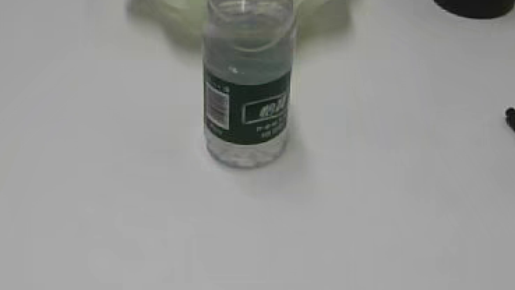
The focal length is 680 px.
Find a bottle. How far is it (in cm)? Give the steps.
Location: (249, 28)
Opposite edges: (204, 32), (294, 38)
Apparent size = √((294 - 204)² + (38 - 32)²) = 90 px
Real size ≈ 5.4 cm
Distance = focal length · real size / apparent size = 680 · 5.4 / 90 = 40.8 cm
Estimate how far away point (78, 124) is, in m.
0.501
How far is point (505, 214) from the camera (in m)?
0.460
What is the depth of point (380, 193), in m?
0.468
